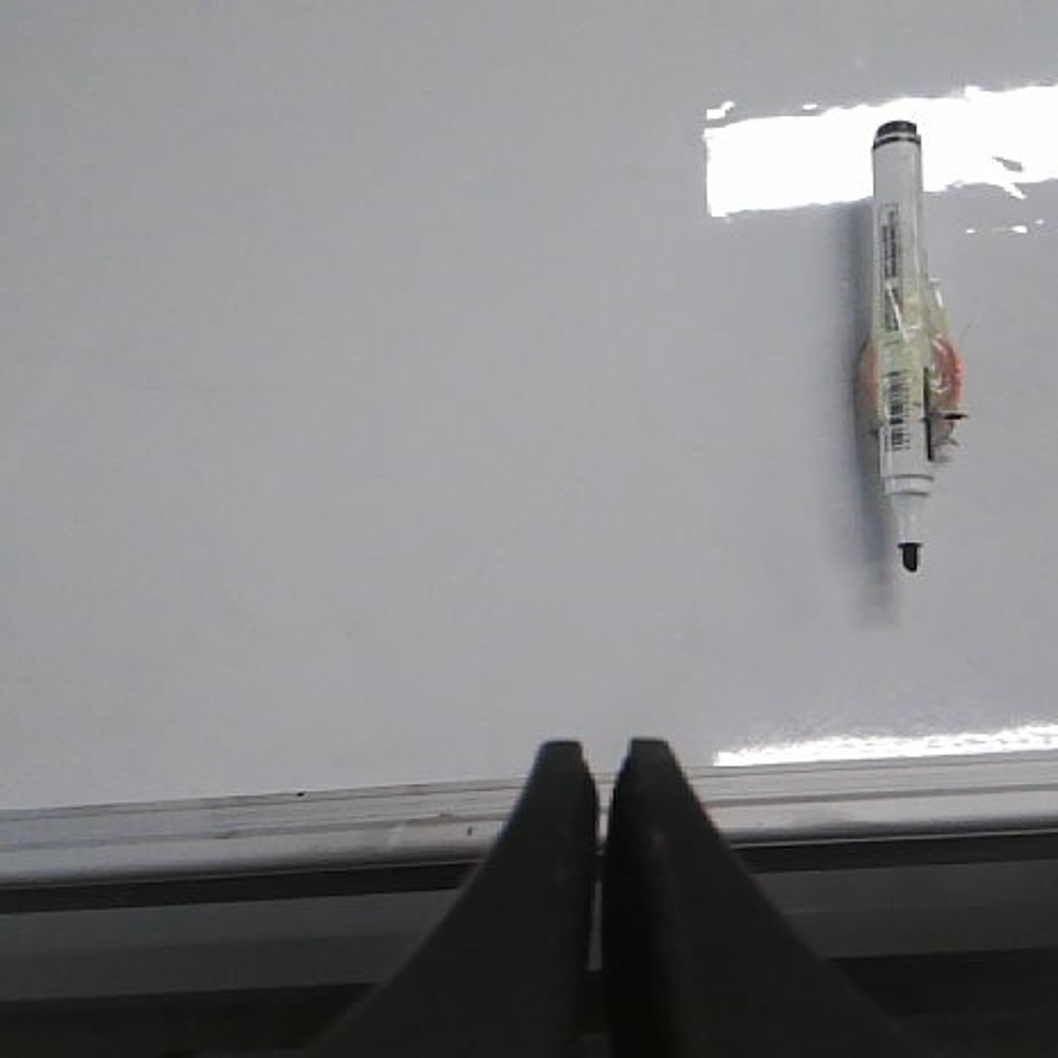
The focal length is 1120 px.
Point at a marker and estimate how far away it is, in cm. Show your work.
Position in the image: (904, 297)
Opposite edges: (902, 121), (902, 564)
Size in the image = 564 - 121 = 443 px
Real size ≈ 13.4 cm
Distance from the camera = focal length × real size / size in the image = 1120 × 13.4 / 443 = 33.9 cm
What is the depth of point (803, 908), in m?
0.332
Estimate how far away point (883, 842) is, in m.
0.309
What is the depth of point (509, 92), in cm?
37.5
